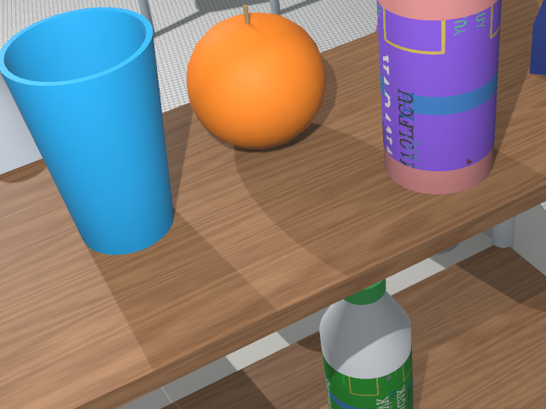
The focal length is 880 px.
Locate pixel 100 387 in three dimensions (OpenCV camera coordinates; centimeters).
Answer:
(-7.4, 7.9, 37.7)

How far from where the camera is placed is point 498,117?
1.629ft

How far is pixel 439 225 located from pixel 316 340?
308 millimetres

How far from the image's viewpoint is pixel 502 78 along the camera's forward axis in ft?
1.728

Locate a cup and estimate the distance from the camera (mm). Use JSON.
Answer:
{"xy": [96, 121], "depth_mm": 383}

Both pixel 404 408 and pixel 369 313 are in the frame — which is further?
pixel 404 408

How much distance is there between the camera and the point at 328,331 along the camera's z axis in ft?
1.845

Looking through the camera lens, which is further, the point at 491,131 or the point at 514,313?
the point at 514,313

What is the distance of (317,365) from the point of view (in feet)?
2.292

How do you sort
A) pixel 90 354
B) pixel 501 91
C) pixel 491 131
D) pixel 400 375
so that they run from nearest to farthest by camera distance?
pixel 90 354, pixel 491 131, pixel 501 91, pixel 400 375

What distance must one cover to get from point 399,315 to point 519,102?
6.04 inches

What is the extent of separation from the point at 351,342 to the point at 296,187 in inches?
5.17

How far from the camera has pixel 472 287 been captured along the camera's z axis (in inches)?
29.30

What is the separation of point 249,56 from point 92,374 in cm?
17.8

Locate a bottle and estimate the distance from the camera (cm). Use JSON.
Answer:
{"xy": [368, 352], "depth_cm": 54.9}

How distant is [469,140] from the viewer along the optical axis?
431 millimetres

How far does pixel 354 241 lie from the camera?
1.410ft

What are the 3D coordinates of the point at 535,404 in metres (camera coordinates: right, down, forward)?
(0.193, 0.147, 0.646)

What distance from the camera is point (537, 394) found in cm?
65.2
